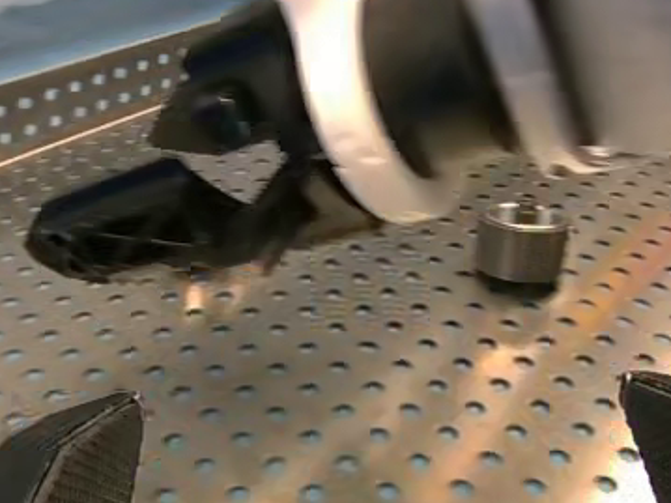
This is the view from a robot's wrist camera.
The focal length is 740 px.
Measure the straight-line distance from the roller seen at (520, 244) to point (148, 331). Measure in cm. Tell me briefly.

About 14.8 cm.

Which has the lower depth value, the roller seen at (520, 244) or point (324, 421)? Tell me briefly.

Point (324, 421), I think.

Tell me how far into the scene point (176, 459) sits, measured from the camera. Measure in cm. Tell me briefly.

Estimated at 22.8 cm.

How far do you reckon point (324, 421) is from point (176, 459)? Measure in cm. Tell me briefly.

Roughly 5.0 cm in a straight line.

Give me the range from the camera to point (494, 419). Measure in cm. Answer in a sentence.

The camera is 24.6 cm from point (494, 419).

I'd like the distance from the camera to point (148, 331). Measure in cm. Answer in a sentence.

Its depth is about 28.1 cm.

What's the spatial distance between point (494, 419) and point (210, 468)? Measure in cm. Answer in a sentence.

It comes to 9.5 cm.

